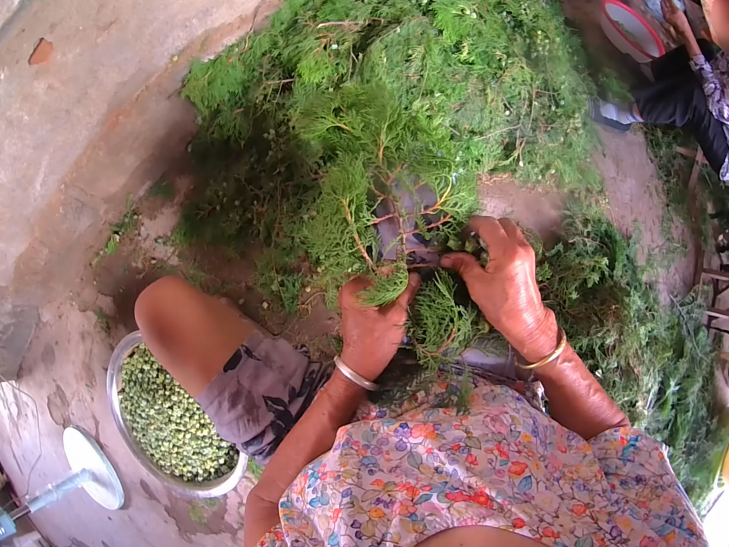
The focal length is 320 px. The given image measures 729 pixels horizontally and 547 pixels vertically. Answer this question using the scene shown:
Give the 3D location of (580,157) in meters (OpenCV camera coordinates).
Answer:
(0.625, -0.335, 0.711)

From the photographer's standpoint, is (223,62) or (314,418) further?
(223,62)

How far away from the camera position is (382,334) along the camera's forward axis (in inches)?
11.33

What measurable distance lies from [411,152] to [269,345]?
318 mm

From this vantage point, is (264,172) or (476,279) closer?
(476,279)

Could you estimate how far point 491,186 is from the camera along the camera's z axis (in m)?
0.74

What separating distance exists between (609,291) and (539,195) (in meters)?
0.32

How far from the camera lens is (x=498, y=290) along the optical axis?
26.5 cm

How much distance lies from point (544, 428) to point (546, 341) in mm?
85

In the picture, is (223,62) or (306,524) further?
(223,62)

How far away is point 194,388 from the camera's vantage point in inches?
13.01

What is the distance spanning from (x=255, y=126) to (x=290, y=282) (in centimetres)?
40.5

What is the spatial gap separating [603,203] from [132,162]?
1.39 m

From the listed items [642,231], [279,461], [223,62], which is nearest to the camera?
[279,461]

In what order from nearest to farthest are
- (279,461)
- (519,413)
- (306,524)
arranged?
(306,524) < (519,413) < (279,461)

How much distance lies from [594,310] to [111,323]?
1.39 m

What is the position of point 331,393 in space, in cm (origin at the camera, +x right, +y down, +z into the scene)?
(-3.4, 11.7, 29.1)

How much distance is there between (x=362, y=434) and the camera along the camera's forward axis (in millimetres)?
261

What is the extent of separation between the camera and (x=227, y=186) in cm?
73.6

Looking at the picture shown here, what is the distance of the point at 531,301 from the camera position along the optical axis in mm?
262

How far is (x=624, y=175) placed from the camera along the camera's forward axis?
717mm

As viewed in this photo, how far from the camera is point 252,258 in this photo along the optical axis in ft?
2.53

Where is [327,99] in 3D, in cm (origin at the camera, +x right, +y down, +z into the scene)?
(-4.9, -21.6, 34.8)
